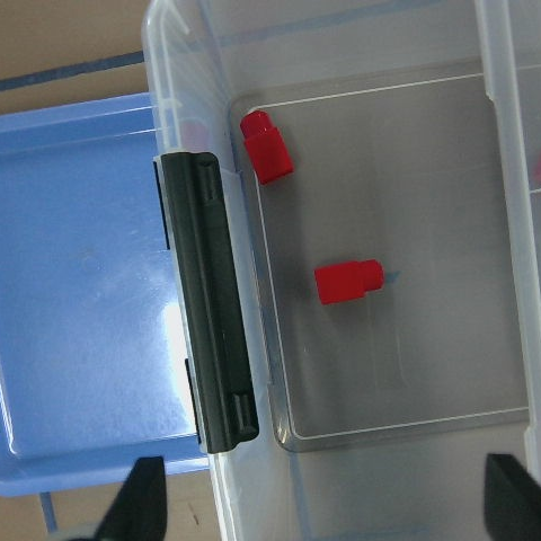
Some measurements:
[INFO] jaw tips to the red block near (266, 147) forward along the tool axis: 28.7 cm
[INFO] L/R of the red block near (266, 147) w.r.t. gripper: Left
[INFO] gripper-frame vertical shift to the red block near (266, 147): 13.2 cm up
